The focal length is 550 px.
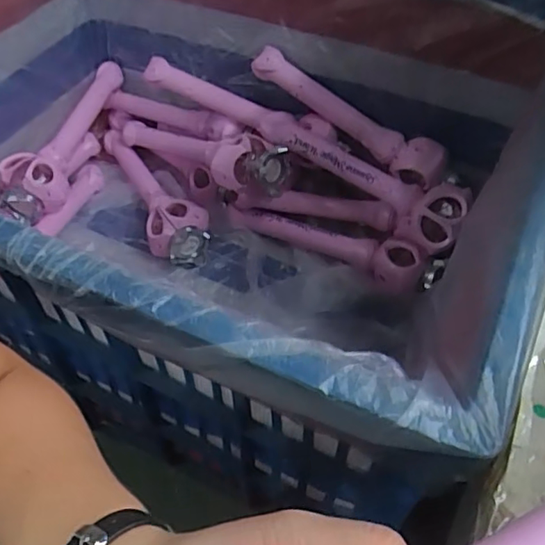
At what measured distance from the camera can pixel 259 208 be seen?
912 millimetres

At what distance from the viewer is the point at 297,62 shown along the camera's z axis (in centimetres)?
83.4

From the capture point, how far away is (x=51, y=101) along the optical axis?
3.047 ft

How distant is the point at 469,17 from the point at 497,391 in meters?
0.552

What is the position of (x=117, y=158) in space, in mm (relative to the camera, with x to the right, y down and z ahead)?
(-288, -211, 1028)

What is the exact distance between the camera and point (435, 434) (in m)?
0.313

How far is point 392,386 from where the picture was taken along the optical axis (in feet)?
1.081

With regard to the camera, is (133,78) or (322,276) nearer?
(322,276)

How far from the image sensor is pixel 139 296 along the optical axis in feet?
1.220

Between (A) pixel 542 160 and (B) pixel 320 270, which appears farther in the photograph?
(B) pixel 320 270

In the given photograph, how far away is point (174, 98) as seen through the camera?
984 millimetres

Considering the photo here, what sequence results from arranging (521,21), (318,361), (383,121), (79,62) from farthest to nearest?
(79,62)
(383,121)
(521,21)
(318,361)

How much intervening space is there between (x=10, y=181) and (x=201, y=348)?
0.645 meters

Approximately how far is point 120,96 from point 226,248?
1.207 feet

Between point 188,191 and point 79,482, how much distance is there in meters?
0.759

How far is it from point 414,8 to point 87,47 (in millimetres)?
574

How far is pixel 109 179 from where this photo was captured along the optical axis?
101.1 cm

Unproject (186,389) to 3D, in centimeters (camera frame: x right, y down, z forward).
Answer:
(-7.8, 10.6, 50.4)

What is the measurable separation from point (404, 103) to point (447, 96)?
62mm

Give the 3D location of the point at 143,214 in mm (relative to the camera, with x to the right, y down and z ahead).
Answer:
(-222, -100, 953)

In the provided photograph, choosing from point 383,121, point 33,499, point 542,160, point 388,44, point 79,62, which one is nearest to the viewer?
point 33,499

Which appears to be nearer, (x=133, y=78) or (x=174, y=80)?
(x=174, y=80)

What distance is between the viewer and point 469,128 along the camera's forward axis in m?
0.793
